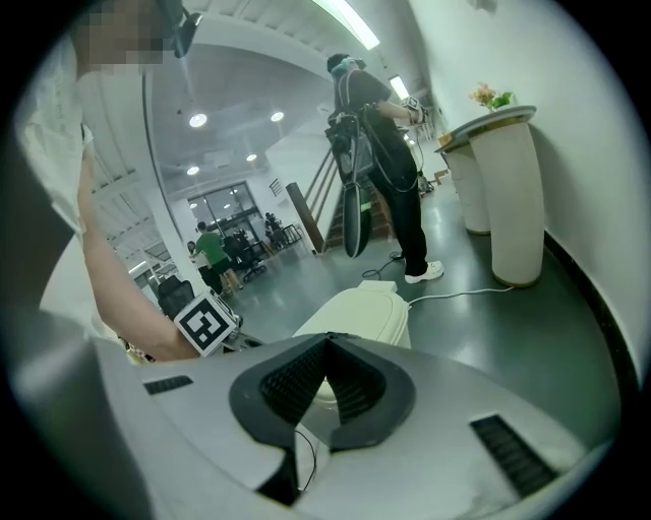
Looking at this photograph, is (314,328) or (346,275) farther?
(346,275)

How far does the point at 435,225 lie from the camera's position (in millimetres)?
1568

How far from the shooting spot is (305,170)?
2.93 m

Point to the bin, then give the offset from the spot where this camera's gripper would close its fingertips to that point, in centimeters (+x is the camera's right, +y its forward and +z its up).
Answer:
[361, 309], offset (9.4, 24.7, -7.2)

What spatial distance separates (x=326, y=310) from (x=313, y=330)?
73mm

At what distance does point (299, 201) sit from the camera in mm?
2618

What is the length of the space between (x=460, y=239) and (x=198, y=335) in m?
1.68

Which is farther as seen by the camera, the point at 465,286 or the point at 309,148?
the point at 309,148

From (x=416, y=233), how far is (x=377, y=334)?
775mm

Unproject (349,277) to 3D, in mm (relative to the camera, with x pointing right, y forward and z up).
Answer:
(239, 1525, -205)

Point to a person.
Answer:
(388,167)

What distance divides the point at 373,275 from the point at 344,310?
1.02m

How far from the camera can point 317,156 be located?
3236 mm

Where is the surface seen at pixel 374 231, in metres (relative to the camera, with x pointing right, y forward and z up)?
(0.720, 2.169, 0.388)

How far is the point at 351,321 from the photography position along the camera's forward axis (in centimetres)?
32.9

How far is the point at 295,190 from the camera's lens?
2563 mm

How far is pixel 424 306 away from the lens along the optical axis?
745mm

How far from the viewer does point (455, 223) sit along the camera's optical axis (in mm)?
1378

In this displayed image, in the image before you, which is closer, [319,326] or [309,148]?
[319,326]
